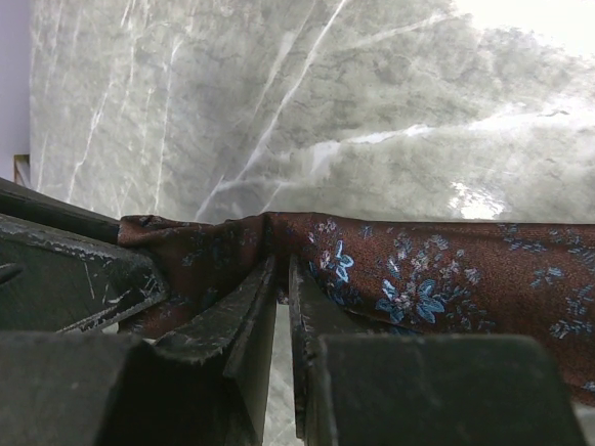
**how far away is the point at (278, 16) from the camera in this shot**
about 14.6 cm

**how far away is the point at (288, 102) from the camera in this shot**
about 14.9 cm

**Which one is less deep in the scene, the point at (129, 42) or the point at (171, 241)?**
the point at (171, 241)

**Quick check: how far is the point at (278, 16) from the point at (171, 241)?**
about 9.2 cm

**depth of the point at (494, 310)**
about 10.0 cm

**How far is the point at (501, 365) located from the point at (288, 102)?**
about 13.1 cm

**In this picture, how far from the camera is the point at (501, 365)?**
about 3.2 cm

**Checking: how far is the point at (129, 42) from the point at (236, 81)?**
about 11.0 cm

